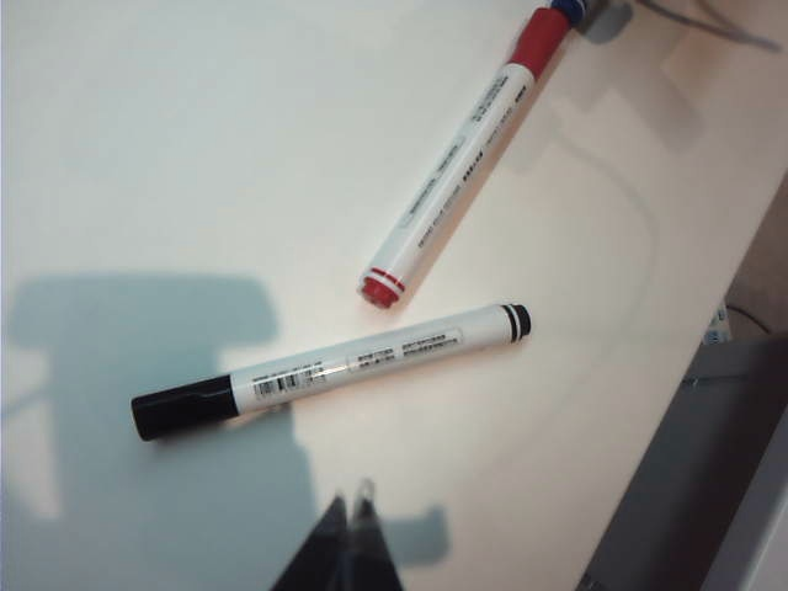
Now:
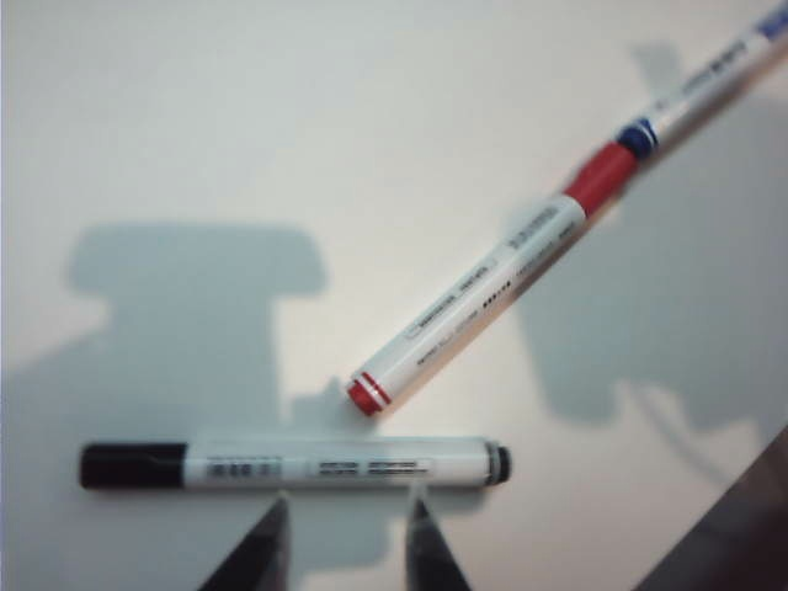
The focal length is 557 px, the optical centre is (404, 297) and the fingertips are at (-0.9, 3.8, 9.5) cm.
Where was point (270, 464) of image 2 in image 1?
[312, 370]
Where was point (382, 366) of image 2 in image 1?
[388, 257]
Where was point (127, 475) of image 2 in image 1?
[181, 413]
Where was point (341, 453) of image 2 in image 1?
[374, 344]
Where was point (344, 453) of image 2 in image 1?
[376, 344]
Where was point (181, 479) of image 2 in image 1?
[234, 405]
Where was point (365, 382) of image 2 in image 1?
[376, 275]
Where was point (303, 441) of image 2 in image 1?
[336, 343]
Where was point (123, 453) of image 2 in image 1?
[172, 394]
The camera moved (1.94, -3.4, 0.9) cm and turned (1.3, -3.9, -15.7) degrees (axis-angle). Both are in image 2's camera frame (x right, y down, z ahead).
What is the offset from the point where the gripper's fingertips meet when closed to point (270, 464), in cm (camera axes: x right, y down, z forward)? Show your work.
In image 1: (312, 370)
Lens distortion: small
Without the rotation = (312, 370) rotated by (-1.3, 3.9, 15.7) degrees = (332, 360)
Disparity in y = 360 - 464 = -104 px
Pixels from centre = 360 - 297 = 63 px
Depth = (focal length * move down - pixels from centre * move ahead) / disparity = (557 * (-3.4) - 63 * 0.9) / (-104) = (-1893.8 - 56.7) / (-104) = -1950.5 / (-104) = 18.8 cm
Right of the camera = (x - centre x) * depth / focal length = (270 - 404) * 18.8 / 557 = -4.5 cm
Down from the camera = (y - centre y) * depth / focal length = (464 - 297) * 18.8 / 557 = 5.6 cm
Offset = (right, down, depth) - fingertips = (-4.5, 5.6, 18.8) - (-0.9, 3.8, 9.5) = (-3.6, 1.8, 9.3) cm
Between the fingers? no
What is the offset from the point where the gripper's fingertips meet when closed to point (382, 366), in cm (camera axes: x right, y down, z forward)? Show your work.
In image 1: (388, 257)
Lens distortion: small
Without the rotation = (388, 257) rotated by (-1.3, 3.9, 15.7) degrees = (435, 272)
Disparity in y = 272 - 366 = -94 px
Pixels from centre = 272 - 297 = -25 px
Depth = (focal length * move down - pixels from centre * move ahead) / disparity = (557 * (-3.4) - (-25) * 0.9) / (-94) = (-1893.8 - (-22.5)) / (-94) = -1871.3 / (-94) = 19.9 cm
Right of the camera = (x - centre x) * depth / focal length = (382 - 404) * 19.9 / 557 = -0.8 cm
Down from the camera = (y - centre y) * depth / focal length = (366 - 297) * 19.9 / 557 = 2.5 cm
Offset = (right, down, depth) - fingertips = (-0.8, 2.5, 19.9) - (-0.9, 3.8, 9.5) = (0.1, -1.3, 10.4) cm
Between the fingers? no
